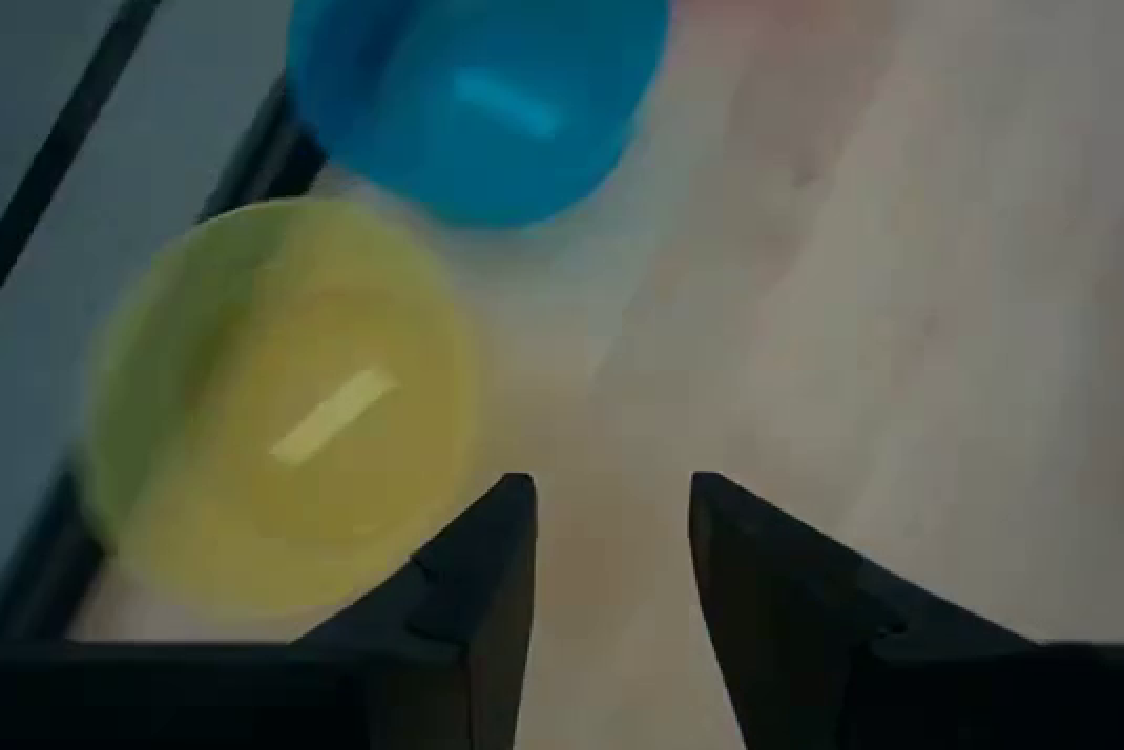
Operator: Planning a pinch grasp on the yellow bowl @ (286, 387): how wide is it?
Robot: 4.3 in.
Operator: What is the depth value of the small blue bowl @ (467, 97)?
Robot: 9.2 in.
